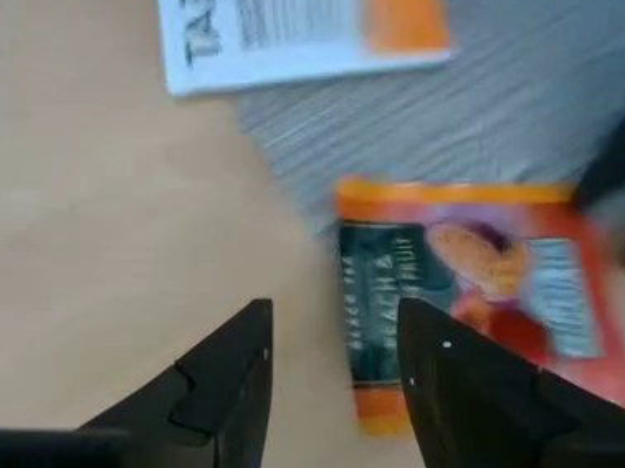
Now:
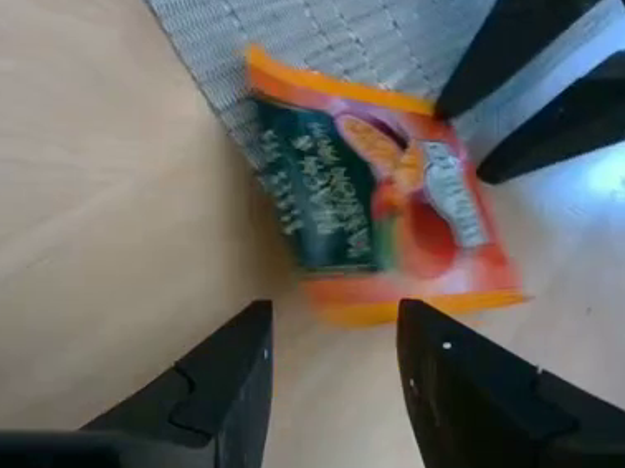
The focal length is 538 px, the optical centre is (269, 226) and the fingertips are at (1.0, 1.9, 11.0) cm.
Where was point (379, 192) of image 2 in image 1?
[460, 304]
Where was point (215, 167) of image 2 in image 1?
[308, 289]
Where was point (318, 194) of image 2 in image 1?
[392, 309]
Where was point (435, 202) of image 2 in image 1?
[531, 311]
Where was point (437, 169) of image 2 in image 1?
[544, 272]
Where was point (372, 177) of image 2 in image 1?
[456, 289]
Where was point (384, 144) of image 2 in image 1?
[479, 251]
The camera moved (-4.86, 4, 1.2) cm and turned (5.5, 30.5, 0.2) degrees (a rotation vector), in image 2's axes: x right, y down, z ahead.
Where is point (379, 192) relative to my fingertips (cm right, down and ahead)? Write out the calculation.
Same point in image 1: (460, 304)
Lens distortion: small
Without the rotation = (460, 304) rotated by (-5.5, -30.5, -0.2) degrees = (166, 354)
Parallax in x = 166 - 379 = -213 px
Pixels from centre = 166 - 269 = -103 px
Depth = (focal length * move right - pixels from centre * move ahead) / parallax = (538 * (-4.86) - (-103) * 1.2) / (-213) = (-2614.68 - (-123.6)) / (-213) = -2491.08 / (-213) = 11.7 cm
Right of the camera = (x - centre x) * depth / focal length = (379 - 269) * 11.7 / 538 = 2.4 cm
Down from the camera = (y - centre y) * depth / focal length = (192 - 226) * 11.7 / 538 = -0.7 cm
From the fingertips = (right, down, depth) - fingertips = (2.4, -0.7, 11.7) - (1.0, 1.9, 11.0) = (1.4, -2.6, 0.7) cm
Between the fingers? no
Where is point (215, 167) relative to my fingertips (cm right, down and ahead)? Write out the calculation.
Same point in image 1: (308, 289)
Lens distortion: small
Without the rotation = (308, 289) rotated by (-5.5, -30.5, -0.2) degrees = (1, 354)
Parallax in x = 1 - 215 = -214 px
Pixels from centre = 1 - 269 = -268 px
Depth = (focal length * move right - pixels from centre * move ahead) / parallax = (538 * (-4.86) - (-268) * 1.2) / (-214) = (-2614.68 - (-321.6)) / (-214) = -2293.08 / (-214) = 10.7 cm
Right of the camera = (x - centre x) * depth / focal length = (215 - 269) * 10.7 / 538 = -1.1 cm
Down from the camera = (y - centre y) * depth / focal length = (167 - 226) * 10.7 / 538 = -1.2 cm
From the fingertips = (right, down, depth) - fingertips = (-1.1, -1.2, 10.7) - (1.0, 1.9, 11.0) = (-2.1, -3.1, -0.3) cm
Between the fingers? no
